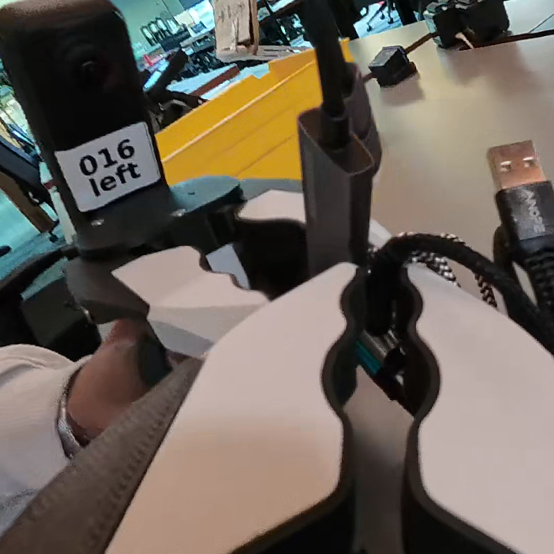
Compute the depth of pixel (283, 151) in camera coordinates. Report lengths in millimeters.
~607 millimeters
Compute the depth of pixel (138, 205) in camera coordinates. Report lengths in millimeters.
~265 millimeters
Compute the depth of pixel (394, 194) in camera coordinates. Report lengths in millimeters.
~480 millimeters
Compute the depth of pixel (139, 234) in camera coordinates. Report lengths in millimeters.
~231 millimeters
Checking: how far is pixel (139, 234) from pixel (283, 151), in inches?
~15.7 inches
